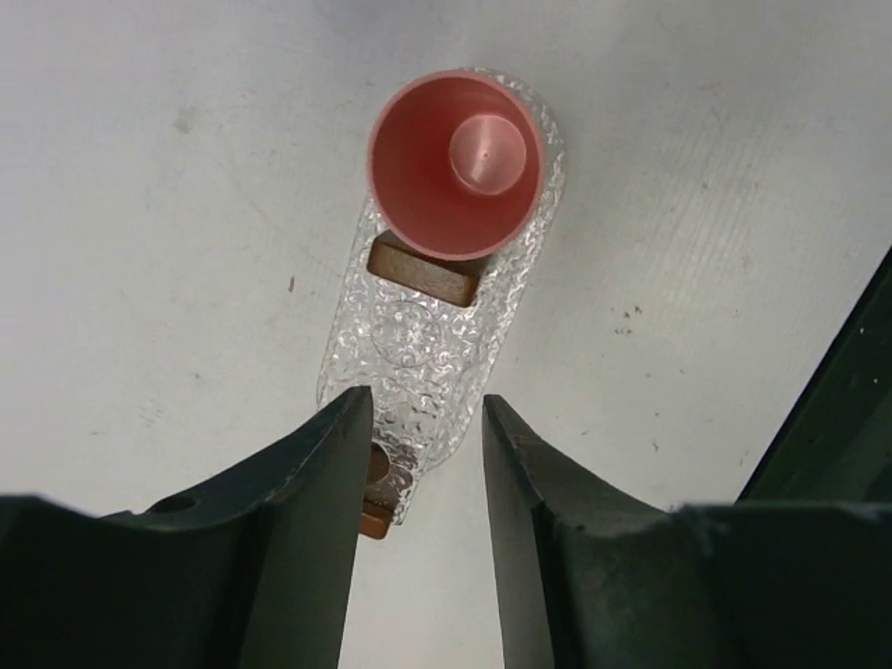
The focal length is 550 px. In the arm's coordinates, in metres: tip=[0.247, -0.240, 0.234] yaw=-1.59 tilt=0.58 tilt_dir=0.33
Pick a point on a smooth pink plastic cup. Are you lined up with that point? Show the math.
Smooth pink plastic cup: at (456, 147)
Where the gripper would land: (515, 254)
Gap right in the image ≈ -0.037 m
Gap up in the image ≈ 0.065 m
Image right, in the arm's axes = (cos(yaw), sin(yaw)) = (cos(-1.59), sin(-1.59)) = (-0.019, -1.000)
Image up, in the arm's axes = (-sin(yaw), cos(yaw)) = (1.000, -0.019)
Move = gap right * image right + gap up * image up = -0.037 * (-0.019, -1.000) + 0.065 * (1.000, -0.019) = (0.066, 0.036) m
New position = tip + move = (0.247, -0.240) + (0.066, 0.036) = (0.313, -0.204) m
Distance to move = sqrt(0.066^2 + 0.036^2) = 0.075 m
Lined up (within 0.02 m)? 0.075 >= 0.02, so no
